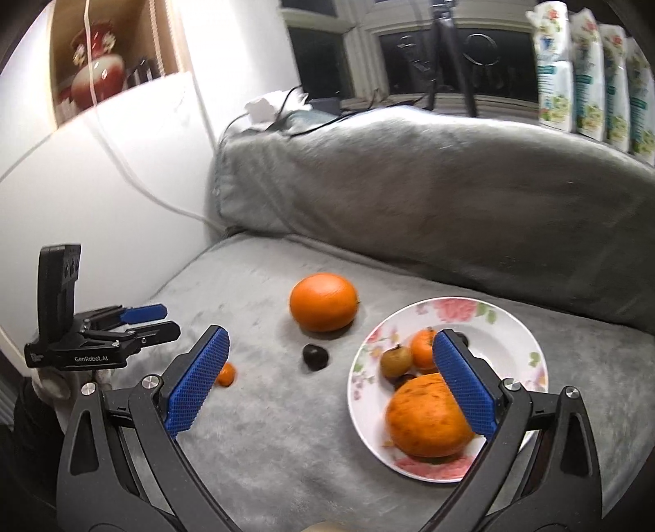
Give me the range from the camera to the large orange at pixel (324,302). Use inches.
9.9 inches

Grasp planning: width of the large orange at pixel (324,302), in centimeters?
7.4 centimeters

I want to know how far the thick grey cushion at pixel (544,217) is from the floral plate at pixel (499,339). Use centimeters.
13.1 centimeters

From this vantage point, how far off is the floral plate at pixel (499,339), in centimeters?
19.6 centimeters

